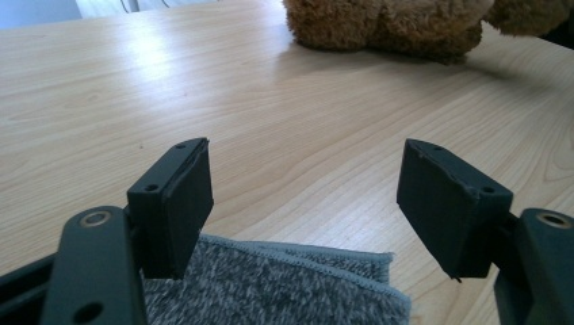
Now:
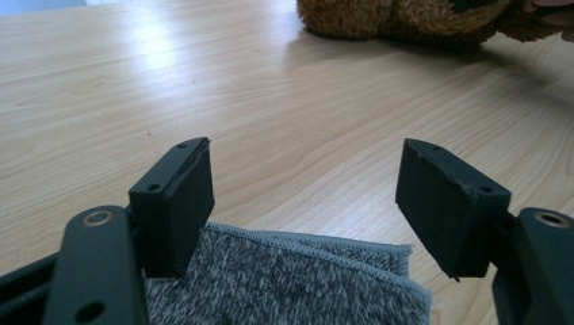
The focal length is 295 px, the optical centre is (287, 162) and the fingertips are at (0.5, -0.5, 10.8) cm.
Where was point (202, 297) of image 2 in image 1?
[191, 307]
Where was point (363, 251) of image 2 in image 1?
[346, 259]
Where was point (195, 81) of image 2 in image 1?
[187, 94]
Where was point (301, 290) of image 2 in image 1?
[286, 298]
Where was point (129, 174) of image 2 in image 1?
[121, 186]
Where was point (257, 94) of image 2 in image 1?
[248, 106]
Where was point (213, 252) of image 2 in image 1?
[202, 263]
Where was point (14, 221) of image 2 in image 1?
[7, 235]
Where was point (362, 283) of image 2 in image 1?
[344, 291]
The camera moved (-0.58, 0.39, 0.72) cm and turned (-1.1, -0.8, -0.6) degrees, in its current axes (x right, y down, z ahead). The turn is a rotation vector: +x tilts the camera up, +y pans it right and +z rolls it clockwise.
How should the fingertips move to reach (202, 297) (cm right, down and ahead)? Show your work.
Match in image 1: (191, 307)
Lens distortion: small
Corrected for the turn = (191, 307) rotated by (1.1, 0.8, 0.6) degrees = (195, 298)
Shift in x = 195 - 202 = -7 px, too small to triangulate
Depth ~ 13.6 cm
Right of the camera = (x - centre x) * depth / focal length = (202 - 287) * 13.6 / 295 = -3.9 cm
Down from the camera = (y - centre y) * depth / focal length = (297 - 162) * 13.6 / 295 = 6.2 cm
Offset = (right, down, depth) - fingertips = (-3.9, 6.2, 13.6) - (0.5, -0.5, 10.8) = (-4.4, 6.7, 2.8) cm
Between the fingers? no
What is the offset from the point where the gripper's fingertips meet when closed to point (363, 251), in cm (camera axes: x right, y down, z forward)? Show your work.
Match in image 1: (346, 259)
Lens distortion: small
Corrected for the turn = (346, 259) rotated by (1.1, 0.8, 0.6) degrees = (349, 254)
Shift in x = 349 - 363 = -14 px
Pixels from centre = 349 - 287 = 62 px
Depth = (focal length * move right - pixels from centre * move ahead) / shift = (295 * (-0.58) - 62 * 0.72) / (-14) = (-171.1 - 44.64) / (-14) = -215.74 / (-14) = 15.4 cm
Right of the camera = (x - centre x) * depth / focal length = (363 - 287) * 15.4 / 295 = 4.0 cm
Down from the camera = (y - centre y) * depth / focal length = (251 - 162) * 15.4 / 295 = 4.6 cm
Offset = (right, down, depth) - fingertips = (4.0, 4.6, 15.4) - (0.5, -0.5, 10.8) = (3.5, 5.1, 4.6) cm
Between the fingers? no
